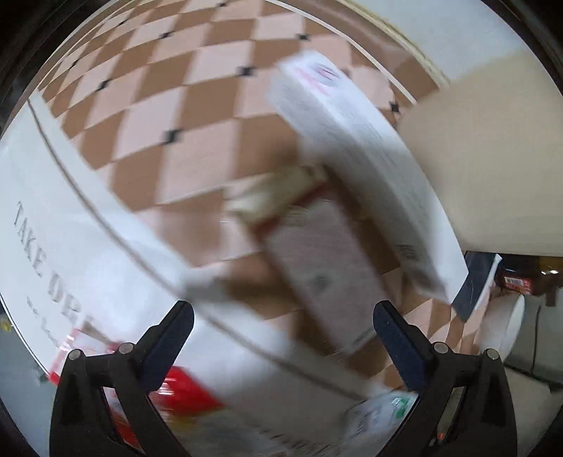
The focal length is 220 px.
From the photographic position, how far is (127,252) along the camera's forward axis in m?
0.132

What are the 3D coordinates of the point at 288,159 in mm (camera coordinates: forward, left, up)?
(156, -4, 60)

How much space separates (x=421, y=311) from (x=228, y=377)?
0.640ft

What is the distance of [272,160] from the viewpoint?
0.154 metres

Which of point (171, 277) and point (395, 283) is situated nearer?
point (171, 277)

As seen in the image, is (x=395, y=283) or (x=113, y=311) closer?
(x=113, y=311)

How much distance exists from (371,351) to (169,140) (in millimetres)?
250

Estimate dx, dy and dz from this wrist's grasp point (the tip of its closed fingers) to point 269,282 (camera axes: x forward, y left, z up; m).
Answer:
(0.022, 0.009, 0.003)

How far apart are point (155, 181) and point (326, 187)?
131 millimetres

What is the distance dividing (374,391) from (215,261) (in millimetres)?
204

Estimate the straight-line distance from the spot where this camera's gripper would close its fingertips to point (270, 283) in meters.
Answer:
0.024

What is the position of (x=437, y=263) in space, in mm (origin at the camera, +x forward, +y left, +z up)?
(134, -119, -19)

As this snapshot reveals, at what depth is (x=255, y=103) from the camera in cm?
15.1

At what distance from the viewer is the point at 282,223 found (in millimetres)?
154

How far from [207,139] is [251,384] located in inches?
7.82

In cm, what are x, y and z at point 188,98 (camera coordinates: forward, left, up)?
(14.1, 7.9, 11.7)

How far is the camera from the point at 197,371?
5.49 inches

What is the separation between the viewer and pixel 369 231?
17.2 cm

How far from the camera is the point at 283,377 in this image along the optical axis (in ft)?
0.500

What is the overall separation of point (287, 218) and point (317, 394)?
0.160 m

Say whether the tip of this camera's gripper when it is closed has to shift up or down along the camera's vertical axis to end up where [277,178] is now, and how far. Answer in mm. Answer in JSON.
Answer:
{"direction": "up", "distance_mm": 79}

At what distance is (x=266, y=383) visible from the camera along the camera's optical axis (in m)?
0.150

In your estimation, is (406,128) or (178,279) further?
(406,128)

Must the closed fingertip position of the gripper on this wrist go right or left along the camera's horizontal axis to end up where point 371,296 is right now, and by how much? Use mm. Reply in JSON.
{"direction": "right", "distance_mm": 75}

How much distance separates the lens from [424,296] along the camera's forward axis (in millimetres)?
180
